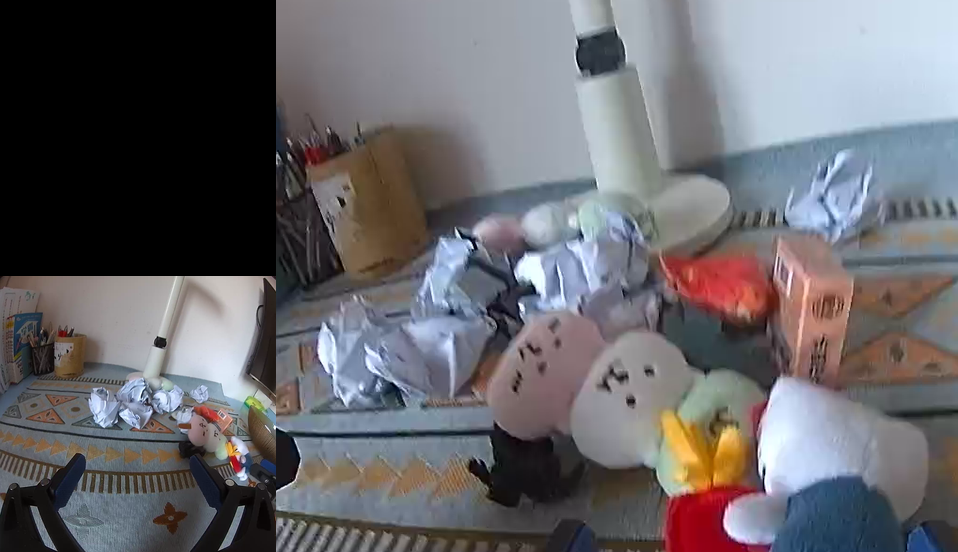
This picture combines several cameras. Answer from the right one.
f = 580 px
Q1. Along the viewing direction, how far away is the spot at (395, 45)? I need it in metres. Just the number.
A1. 0.504

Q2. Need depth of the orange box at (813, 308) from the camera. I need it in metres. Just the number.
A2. 0.205

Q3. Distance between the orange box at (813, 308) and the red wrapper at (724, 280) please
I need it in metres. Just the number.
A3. 0.045

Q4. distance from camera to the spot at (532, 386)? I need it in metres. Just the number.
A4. 0.208

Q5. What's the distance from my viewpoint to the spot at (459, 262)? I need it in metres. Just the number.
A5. 0.323

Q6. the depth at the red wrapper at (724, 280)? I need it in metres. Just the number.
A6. 0.240

